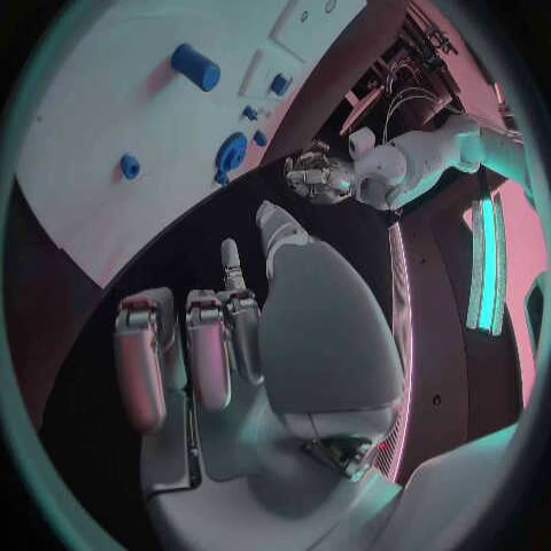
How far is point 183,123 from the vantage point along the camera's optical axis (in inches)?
4.27

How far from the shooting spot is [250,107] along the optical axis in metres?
0.170

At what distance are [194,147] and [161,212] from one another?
0.282ft

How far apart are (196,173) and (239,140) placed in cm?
7.6

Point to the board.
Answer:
(82,161)

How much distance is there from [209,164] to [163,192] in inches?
3.18

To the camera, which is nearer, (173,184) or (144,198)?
(144,198)

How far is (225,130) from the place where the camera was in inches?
6.78

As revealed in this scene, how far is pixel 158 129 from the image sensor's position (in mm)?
90

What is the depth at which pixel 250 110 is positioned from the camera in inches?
6.64

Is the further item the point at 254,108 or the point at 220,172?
the point at 220,172

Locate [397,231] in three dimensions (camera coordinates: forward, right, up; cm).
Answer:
(184.8, 190.2, 53.4)

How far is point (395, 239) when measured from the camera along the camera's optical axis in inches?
70.83

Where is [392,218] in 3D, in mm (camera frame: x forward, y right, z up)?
(1986, 1931, 732)

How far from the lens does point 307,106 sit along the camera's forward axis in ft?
0.971

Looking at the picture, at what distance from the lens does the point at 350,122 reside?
108.0 cm

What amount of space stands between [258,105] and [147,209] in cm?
19.6

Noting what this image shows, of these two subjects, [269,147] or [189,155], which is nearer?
[189,155]
